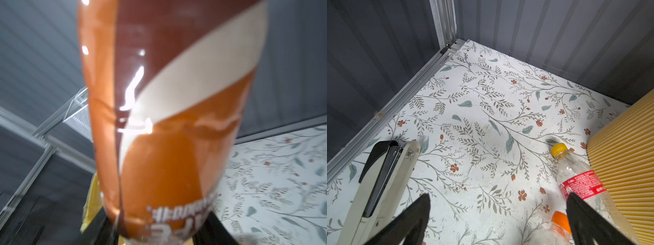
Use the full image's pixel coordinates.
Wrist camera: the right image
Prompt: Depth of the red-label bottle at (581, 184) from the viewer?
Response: 20 centimeters

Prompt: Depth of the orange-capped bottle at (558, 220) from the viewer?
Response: 19 centimeters

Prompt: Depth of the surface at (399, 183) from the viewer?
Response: 22 centimeters

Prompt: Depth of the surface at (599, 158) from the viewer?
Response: 25 centimeters

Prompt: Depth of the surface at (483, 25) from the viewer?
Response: 40 centimeters

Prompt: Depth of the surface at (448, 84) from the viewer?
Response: 34 centimeters

